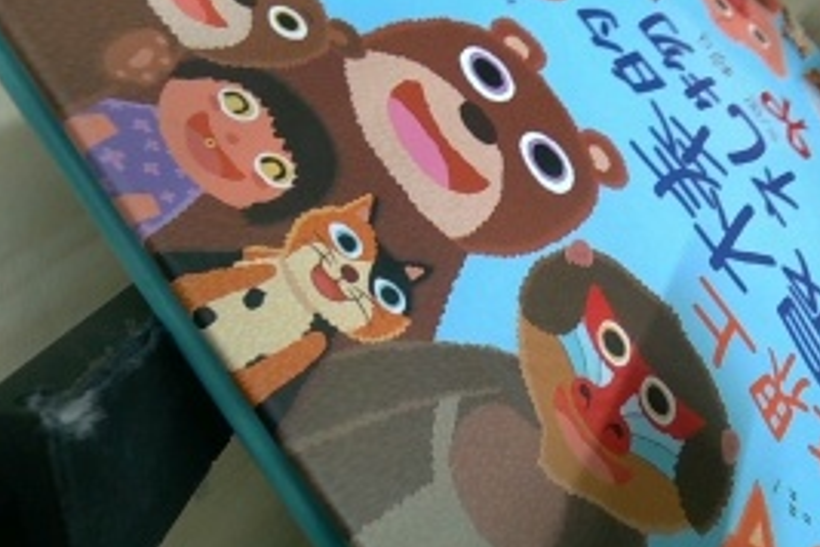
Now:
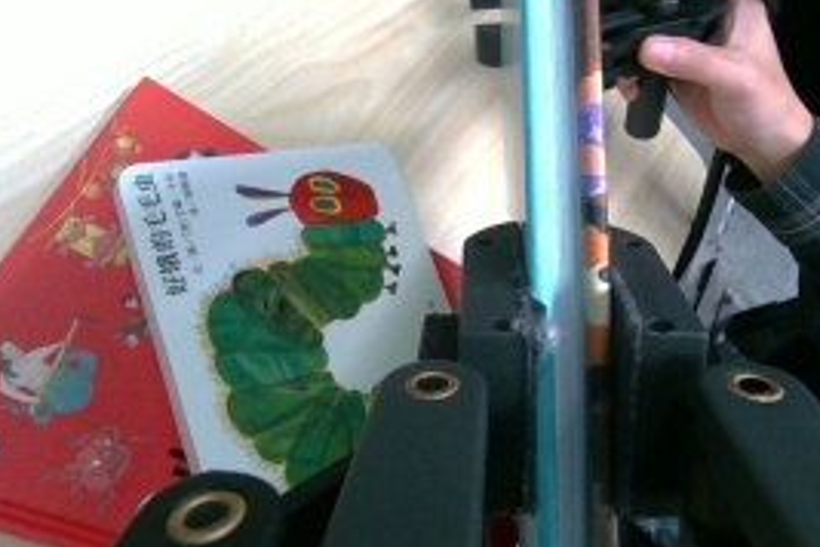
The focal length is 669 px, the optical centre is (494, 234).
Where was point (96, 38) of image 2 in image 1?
out of view
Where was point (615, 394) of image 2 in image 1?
on the gripper
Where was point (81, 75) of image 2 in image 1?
out of view
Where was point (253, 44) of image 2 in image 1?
out of view
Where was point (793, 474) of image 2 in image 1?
on the gripper
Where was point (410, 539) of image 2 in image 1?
on the gripper
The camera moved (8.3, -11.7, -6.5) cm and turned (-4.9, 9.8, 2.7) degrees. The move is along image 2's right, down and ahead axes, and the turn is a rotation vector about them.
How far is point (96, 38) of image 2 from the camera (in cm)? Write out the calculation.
In image 1: out of view, so can't triangulate
Estimated depth ≈ 29.2 cm
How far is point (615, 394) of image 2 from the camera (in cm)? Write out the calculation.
In image 1: it moves with the camera, so can't triangulate
Estimated depth ≈ 8.4 cm
